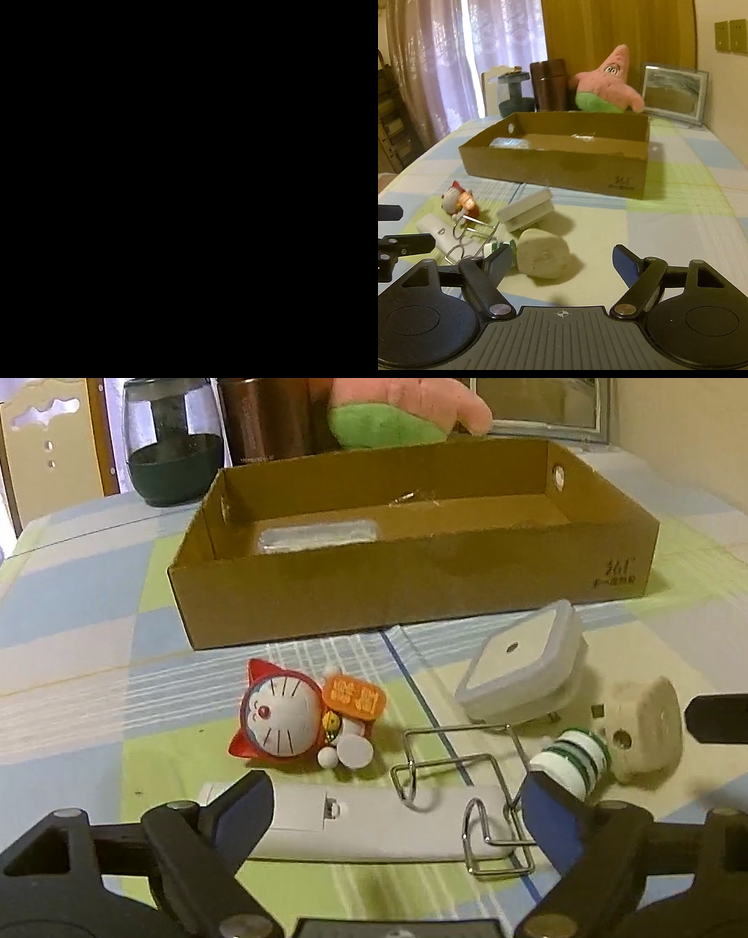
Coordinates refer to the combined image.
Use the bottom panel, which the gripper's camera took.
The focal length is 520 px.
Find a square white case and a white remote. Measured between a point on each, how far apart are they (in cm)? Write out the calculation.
Square white case: at (520, 664), depth ≈ 24.0 cm
White remote: at (373, 823), depth ≈ 21.4 cm
Difference in the image plane ≈ 9.6 cm
Depth difference = 24.0 - 21.4 = 2.6 cm
Distance = √(difference in the image plane² + depth difference²) = √(9.6² + 2.6²) = 9.9 cm
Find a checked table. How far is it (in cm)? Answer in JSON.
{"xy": [66, 658], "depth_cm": 33.4}
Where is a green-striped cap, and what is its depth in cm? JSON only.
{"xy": [574, 758], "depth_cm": 21.3}
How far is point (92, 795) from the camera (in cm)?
23.7
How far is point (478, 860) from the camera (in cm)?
20.8
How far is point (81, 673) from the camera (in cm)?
31.9
